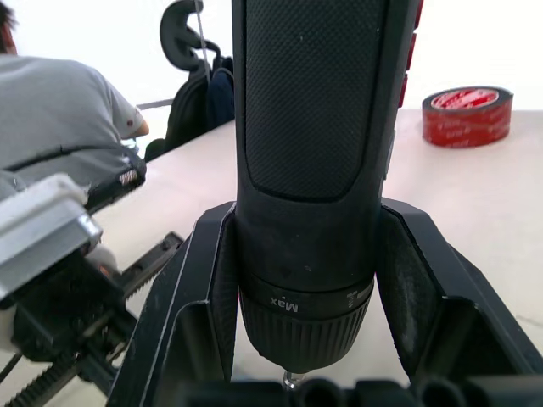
Pixel (177, 52) is how far from the camera? A rough figure will do. Tell me briefly.
Answer: Roughly 78 centimeters.
How far is pixel (175, 272) from me, looking through this camera? A rough figure will do. Tell me briefly.
Answer: The camera is 7 centimeters from pixel (175, 272).
Please tell me the depth of pixel (340, 349) as seen from the camera. A rough figure will do. Tell me briefly.
Answer: Close to 9 centimeters.
Can you tell how far pixel (88, 235) is from the camera? A rough figure will do. Tell me briefly.
Answer: Pixel (88, 235) sits about 10 centimeters away.
Quick one: depth of pixel (16, 204)? A rough figure will do. Tell me briefly.
Answer: Estimated at 9 centimeters.
Is pixel (377, 109) more distant from the camera than 3 centimeters?
Answer: yes
Can you tell how far pixel (290, 225) is from the camera? A rough figure will do. Tell me briefly.
Answer: About 7 centimeters from the camera.
